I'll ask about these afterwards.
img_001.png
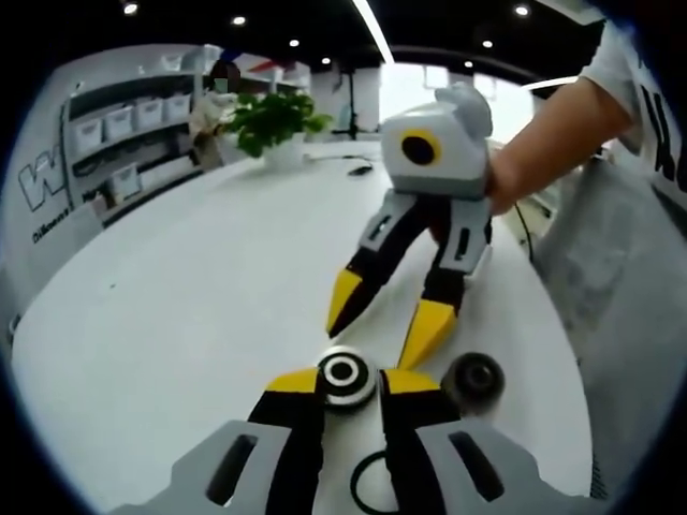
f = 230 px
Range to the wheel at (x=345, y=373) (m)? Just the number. 0.122
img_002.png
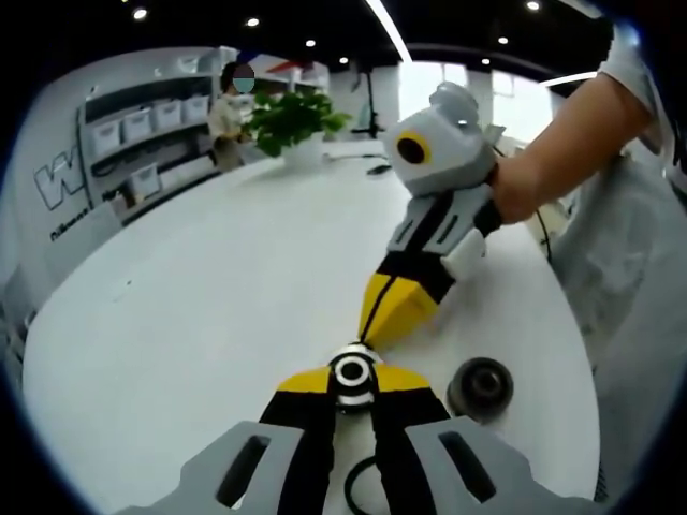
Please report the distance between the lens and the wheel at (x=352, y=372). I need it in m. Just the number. 0.118
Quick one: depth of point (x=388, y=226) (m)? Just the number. 0.311
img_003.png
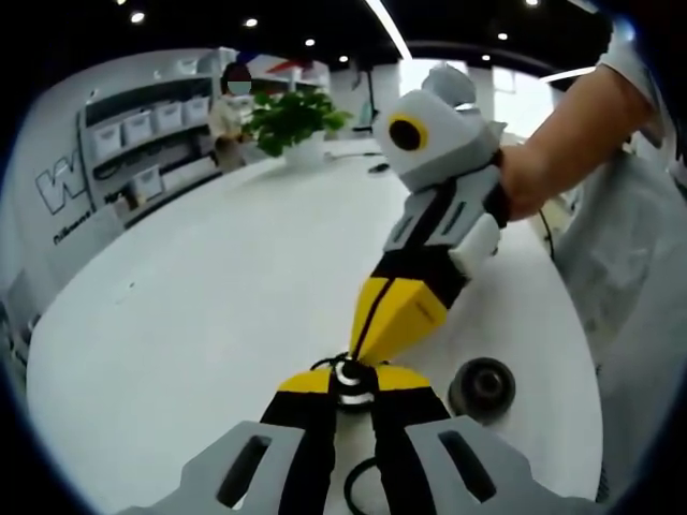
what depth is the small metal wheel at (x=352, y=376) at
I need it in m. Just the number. 0.121
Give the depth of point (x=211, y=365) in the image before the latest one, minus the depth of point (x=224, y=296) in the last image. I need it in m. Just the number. -0.071
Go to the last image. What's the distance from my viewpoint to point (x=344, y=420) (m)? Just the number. 0.112
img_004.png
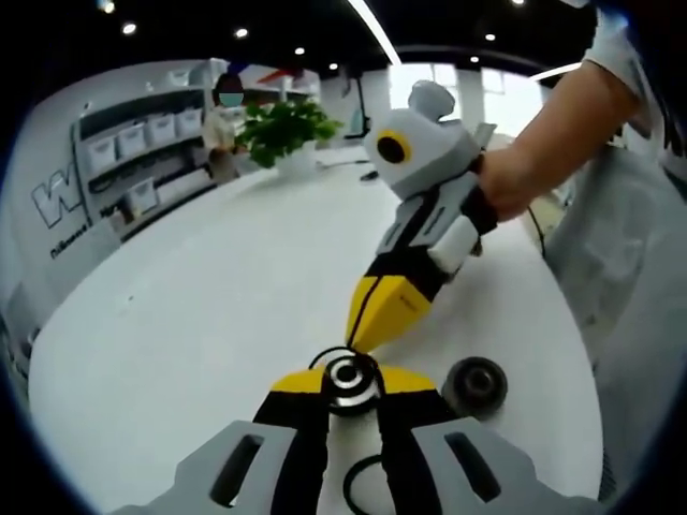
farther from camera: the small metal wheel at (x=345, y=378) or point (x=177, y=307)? point (x=177, y=307)
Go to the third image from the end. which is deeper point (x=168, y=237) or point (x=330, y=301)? point (x=168, y=237)
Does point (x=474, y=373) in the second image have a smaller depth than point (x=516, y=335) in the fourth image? yes
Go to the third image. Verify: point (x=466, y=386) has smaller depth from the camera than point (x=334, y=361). yes
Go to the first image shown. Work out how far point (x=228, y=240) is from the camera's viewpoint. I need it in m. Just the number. 0.304
